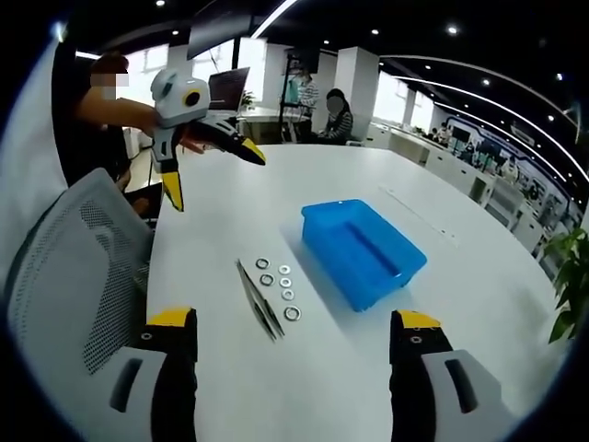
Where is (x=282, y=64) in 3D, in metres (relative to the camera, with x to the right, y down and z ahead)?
(-0.285, -3.621, 3.266)

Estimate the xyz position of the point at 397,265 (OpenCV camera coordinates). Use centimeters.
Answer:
(15.6, 6.2, 26.6)

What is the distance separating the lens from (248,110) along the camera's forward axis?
2.610 m

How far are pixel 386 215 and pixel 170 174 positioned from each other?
41.9 cm

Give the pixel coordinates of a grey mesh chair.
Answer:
(82, 267)

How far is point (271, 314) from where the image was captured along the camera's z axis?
0.657ft

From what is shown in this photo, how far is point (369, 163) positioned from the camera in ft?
2.403

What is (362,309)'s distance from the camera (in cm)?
20.7

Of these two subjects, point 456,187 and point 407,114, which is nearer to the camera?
point 456,187

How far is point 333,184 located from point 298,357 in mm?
426

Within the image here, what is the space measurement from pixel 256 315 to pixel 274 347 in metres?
0.043

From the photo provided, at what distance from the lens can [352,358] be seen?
0.162 metres

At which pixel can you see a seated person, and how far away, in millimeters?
[339, 115], 1923 millimeters

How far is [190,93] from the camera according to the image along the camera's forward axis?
0.179 meters

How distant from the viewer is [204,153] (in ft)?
2.110

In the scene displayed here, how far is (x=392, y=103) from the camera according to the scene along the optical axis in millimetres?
4201

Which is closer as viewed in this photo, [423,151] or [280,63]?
[423,151]

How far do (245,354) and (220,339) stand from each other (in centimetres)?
3.1

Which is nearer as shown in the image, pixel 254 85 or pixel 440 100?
pixel 254 85
